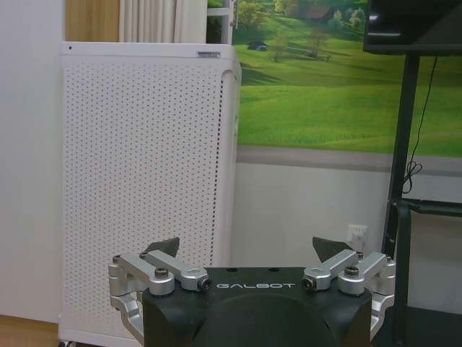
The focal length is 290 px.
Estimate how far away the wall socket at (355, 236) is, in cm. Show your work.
Actual size ≈ 8.4 cm
Edges: (347, 236), (366, 238)
Size in pixels = √((366 − 347)² + (238 − 236)²) = 19 px
Depth = focal length × actual size / size in pixels = 290 × 8.4 / 19 = 128.2 cm
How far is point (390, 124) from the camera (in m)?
1.264
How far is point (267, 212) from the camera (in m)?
1.392
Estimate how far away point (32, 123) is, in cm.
96.8
